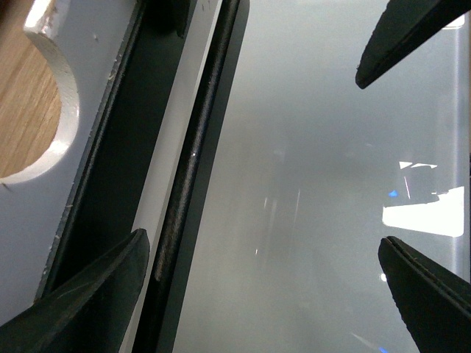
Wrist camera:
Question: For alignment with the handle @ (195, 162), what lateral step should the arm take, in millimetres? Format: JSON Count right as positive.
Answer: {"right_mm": -21}

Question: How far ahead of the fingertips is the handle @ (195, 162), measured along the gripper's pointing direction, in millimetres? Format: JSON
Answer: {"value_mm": 6}

